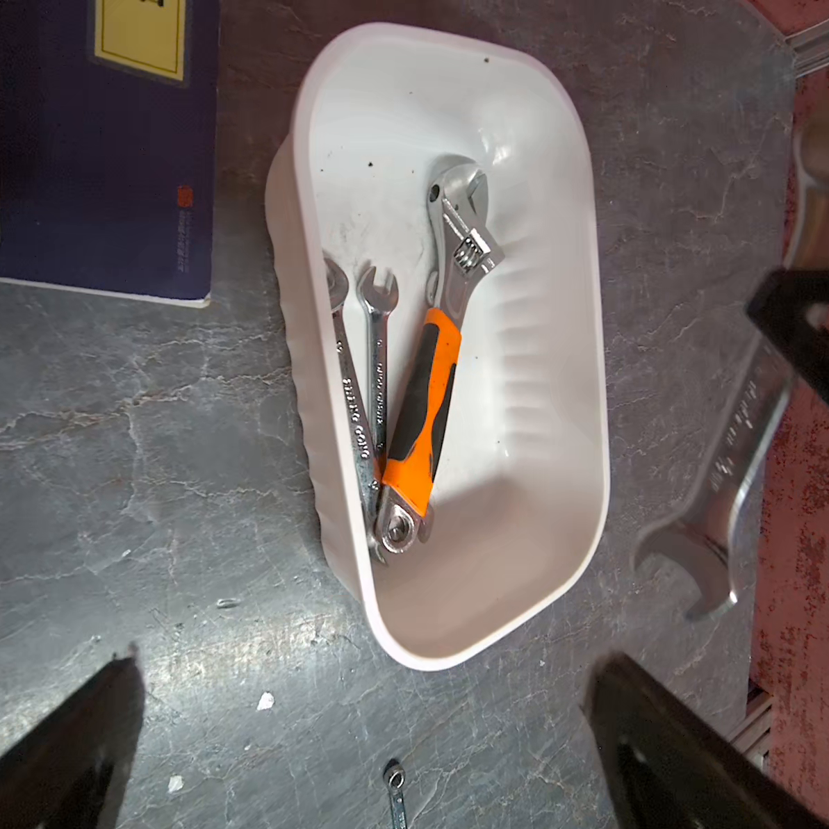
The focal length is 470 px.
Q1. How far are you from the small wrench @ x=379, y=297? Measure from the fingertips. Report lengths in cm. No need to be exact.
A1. 19

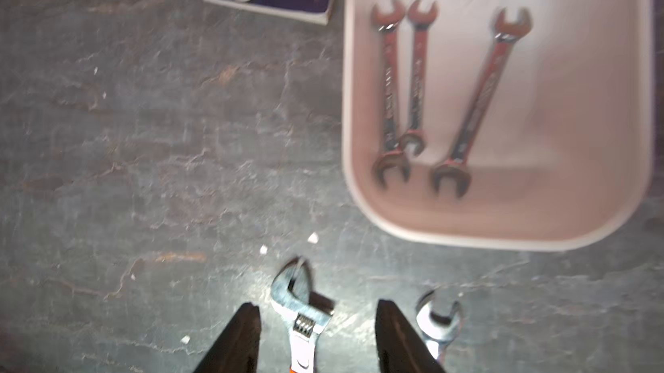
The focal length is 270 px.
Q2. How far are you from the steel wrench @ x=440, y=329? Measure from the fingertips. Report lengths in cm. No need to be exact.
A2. 18

